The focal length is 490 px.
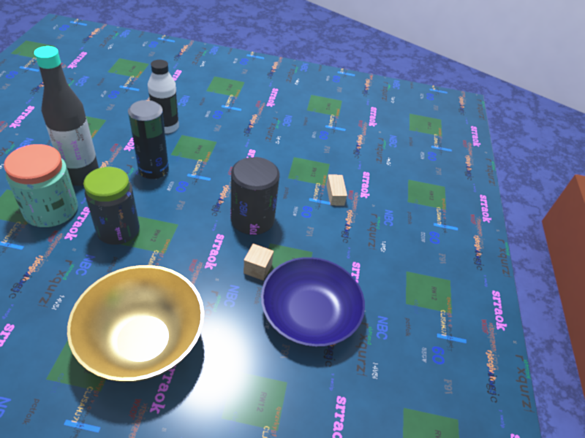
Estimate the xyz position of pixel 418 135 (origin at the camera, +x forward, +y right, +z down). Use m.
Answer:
(1.027, 0.267, -0.177)

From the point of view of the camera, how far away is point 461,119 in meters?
1.085

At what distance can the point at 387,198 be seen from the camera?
88.5 centimetres

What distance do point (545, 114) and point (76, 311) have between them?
2.640 m

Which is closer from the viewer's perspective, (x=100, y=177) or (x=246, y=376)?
(x=246, y=376)

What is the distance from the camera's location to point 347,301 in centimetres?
71.1

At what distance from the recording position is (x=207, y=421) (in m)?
0.587

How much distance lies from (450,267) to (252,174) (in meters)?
0.354

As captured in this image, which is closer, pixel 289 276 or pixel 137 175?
pixel 289 276

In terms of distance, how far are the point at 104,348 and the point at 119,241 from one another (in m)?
0.177

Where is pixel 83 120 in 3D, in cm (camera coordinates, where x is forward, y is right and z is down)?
(75.9, -32.7, -15.4)

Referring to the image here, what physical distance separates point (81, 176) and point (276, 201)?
33.4 centimetres

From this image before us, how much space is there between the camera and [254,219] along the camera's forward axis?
2.499ft

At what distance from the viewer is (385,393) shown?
24.97 inches

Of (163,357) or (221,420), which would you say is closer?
(221,420)

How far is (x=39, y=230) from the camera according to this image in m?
0.755

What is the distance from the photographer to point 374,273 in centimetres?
76.6

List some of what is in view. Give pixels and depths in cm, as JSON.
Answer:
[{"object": "jar", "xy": [112, 205], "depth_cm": 68.4}, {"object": "bowl", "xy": [313, 301], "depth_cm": 71.4}, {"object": "block", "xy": [258, 262], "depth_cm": 71.5}, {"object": "bottle", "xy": [164, 93], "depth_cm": 88.1}]
